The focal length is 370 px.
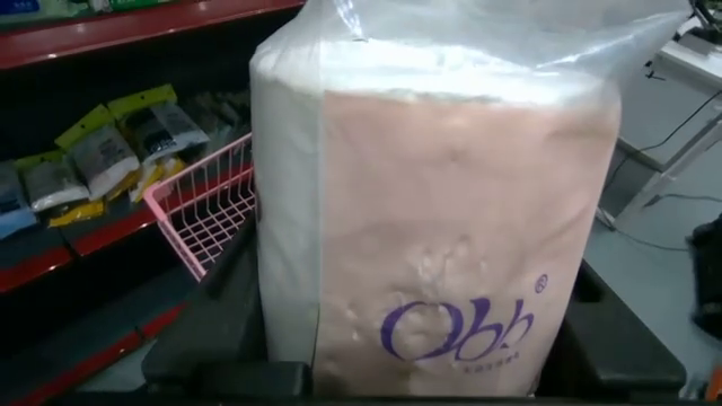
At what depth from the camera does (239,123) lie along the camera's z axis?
990 mm

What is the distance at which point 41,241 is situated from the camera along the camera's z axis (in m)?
0.78

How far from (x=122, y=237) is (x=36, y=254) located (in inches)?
6.07

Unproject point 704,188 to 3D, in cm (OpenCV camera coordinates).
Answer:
(187.3, -8.6, 198.5)

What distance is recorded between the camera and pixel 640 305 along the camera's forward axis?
1479 mm

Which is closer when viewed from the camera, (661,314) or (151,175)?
(151,175)

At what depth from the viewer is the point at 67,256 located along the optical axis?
785 millimetres

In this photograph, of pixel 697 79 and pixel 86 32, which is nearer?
pixel 86 32

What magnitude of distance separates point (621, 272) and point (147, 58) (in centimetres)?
188.2

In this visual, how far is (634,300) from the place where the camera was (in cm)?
148.8

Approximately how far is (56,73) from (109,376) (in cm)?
83.3

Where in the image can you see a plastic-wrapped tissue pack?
[451, 214]

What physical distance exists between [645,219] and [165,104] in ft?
6.85

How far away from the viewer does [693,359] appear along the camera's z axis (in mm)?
1382

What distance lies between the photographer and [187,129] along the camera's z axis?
893 millimetres

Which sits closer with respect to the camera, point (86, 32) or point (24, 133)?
point (86, 32)

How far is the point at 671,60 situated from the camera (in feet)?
4.23

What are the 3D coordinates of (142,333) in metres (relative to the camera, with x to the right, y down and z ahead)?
(-0.638, 0.381, 1.090)
